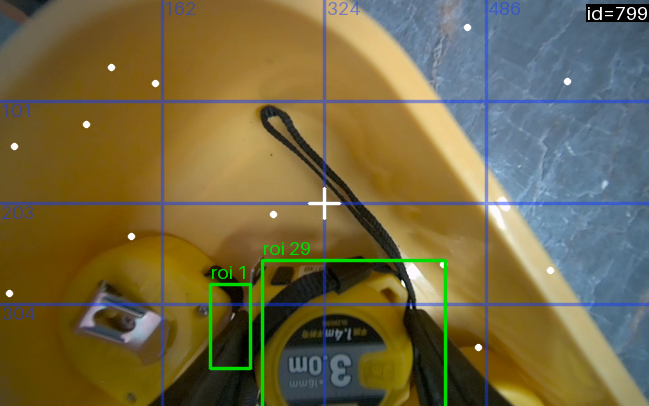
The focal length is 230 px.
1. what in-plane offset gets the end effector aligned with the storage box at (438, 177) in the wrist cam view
2.5 centimetres to the right, 6.8 centimetres up
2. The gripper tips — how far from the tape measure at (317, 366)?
Roughly 2.1 centimetres
